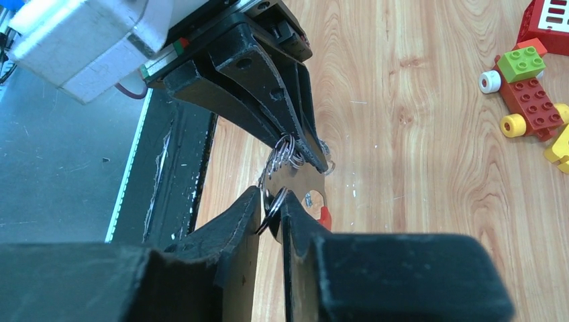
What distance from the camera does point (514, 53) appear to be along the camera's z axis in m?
0.337

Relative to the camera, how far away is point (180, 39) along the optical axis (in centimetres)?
13.4

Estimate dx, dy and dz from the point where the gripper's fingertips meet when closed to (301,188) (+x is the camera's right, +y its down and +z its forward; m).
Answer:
(0.019, 0.001, 0.038)

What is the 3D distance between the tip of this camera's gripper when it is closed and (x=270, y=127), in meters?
0.048

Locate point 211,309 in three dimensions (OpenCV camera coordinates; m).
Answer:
(-0.015, 0.033, 0.062)

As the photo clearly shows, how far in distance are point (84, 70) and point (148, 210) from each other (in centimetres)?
37.2

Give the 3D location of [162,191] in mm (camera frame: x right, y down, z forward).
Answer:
(-176, 48, 425)

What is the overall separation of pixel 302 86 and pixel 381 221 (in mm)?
218

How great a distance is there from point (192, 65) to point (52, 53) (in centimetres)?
5.8

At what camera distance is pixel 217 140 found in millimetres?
437

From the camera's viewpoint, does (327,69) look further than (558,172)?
Yes

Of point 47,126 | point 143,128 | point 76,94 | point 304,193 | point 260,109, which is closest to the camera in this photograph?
point 76,94

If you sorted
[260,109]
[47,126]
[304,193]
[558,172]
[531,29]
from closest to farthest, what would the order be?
[260,109], [304,193], [558,172], [531,29], [47,126]

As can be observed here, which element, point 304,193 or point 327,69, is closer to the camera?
point 304,193

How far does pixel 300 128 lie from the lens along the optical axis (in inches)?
7.23

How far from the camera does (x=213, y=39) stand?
12.8 centimetres

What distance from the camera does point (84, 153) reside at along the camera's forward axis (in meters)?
0.479

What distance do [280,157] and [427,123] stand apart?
0.289 meters

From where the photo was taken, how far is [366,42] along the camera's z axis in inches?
17.34

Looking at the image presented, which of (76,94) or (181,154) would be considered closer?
(76,94)

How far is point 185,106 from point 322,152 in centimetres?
32.1

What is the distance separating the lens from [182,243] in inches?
3.17

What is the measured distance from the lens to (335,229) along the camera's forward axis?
0.359 metres

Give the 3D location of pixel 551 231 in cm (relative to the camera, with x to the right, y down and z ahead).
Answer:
(29.5, 7.9, 31.1)

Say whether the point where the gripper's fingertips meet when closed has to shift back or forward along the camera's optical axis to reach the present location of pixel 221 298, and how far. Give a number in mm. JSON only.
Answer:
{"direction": "back", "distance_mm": 85}

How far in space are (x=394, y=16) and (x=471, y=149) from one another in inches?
9.29

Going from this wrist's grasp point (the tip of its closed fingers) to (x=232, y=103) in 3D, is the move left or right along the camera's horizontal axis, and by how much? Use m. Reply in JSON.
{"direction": "left", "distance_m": 0.021}
